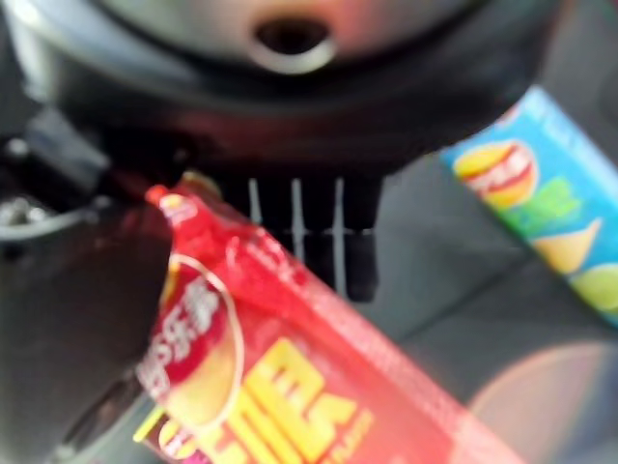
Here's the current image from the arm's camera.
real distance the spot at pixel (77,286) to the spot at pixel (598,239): 24.5 cm
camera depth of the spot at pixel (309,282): 8.6 cm
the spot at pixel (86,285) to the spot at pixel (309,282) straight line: 5.3 cm
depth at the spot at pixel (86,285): 6.3 cm
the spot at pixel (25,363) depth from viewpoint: 5.9 cm
